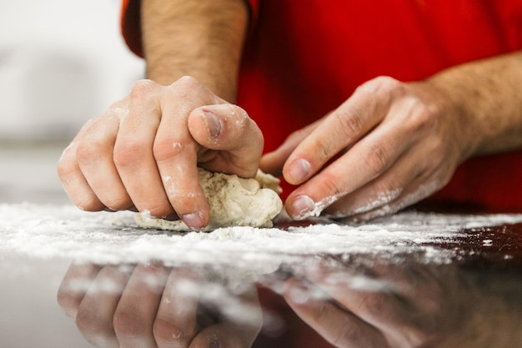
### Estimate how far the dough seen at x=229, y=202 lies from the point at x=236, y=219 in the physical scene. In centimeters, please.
about 1.0 centimetres

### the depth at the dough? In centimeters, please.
about 41.4 centimetres

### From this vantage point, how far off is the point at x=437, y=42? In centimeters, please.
about 58.9 centimetres

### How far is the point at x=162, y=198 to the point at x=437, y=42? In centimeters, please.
about 28.6 centimetres

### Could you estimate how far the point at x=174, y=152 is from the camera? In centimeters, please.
about 37.2 centimetres

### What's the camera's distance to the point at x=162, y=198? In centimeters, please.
about 38.3 centimetres

